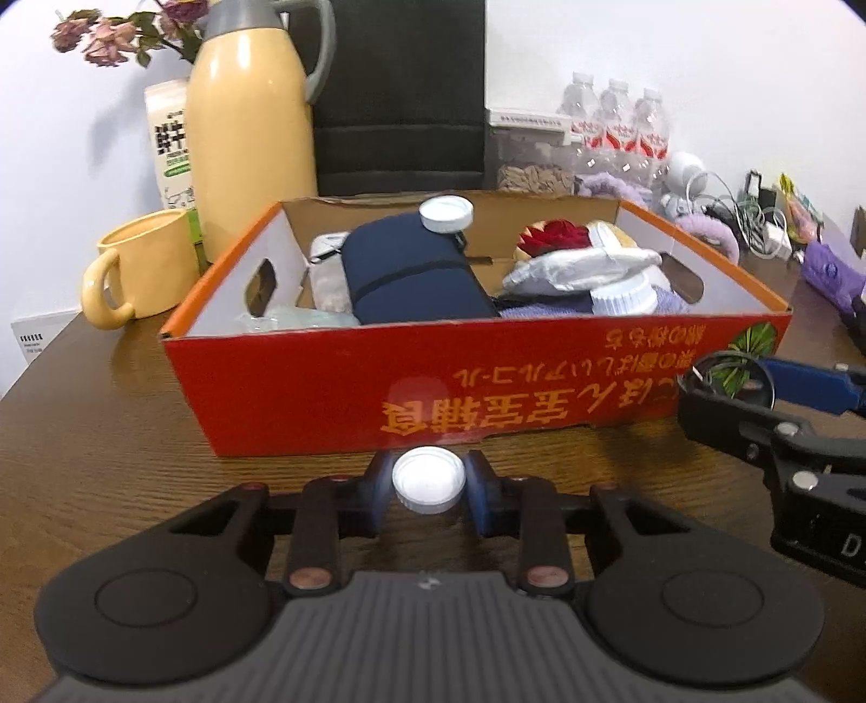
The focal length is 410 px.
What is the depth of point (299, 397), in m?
0.15
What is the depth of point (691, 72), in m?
0.45
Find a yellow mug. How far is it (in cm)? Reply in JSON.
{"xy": [149, 262], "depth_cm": 27.6}
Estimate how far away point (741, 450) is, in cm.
10.6
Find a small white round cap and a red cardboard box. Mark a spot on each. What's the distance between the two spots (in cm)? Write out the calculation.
Small white round cap: at (443, 213), depth ≈ 22.0 cm
Red cardboard box: at (377, 386), depth ≈ 15.6 cm
Gap across the image ≈ 9.8 cm
Depth gap = 22.0 - 15.6 = 6.4 cm
Distance = sqrt(gap across the image^2 + depth gap^2) = sqrt(9.8^2 + 6.4^2) = 11.7 cm
